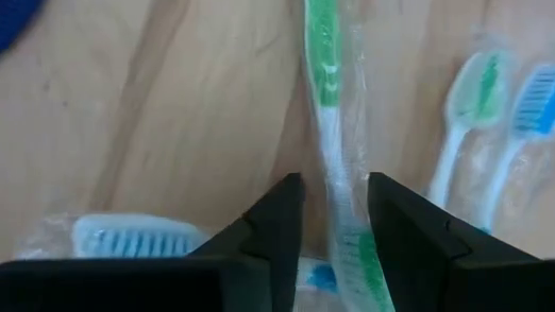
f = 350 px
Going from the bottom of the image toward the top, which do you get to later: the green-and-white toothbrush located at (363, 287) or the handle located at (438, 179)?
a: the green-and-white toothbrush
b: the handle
b
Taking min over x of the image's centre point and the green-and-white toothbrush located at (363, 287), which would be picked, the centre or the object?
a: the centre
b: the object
a
